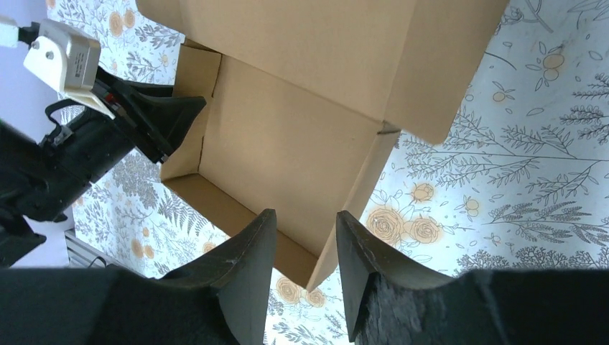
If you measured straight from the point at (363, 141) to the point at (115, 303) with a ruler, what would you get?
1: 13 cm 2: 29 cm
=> 2
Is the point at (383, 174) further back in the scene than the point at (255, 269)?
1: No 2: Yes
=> 2
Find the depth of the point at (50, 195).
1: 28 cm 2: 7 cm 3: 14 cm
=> 1
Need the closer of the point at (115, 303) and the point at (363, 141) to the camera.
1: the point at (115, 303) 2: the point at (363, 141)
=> 1
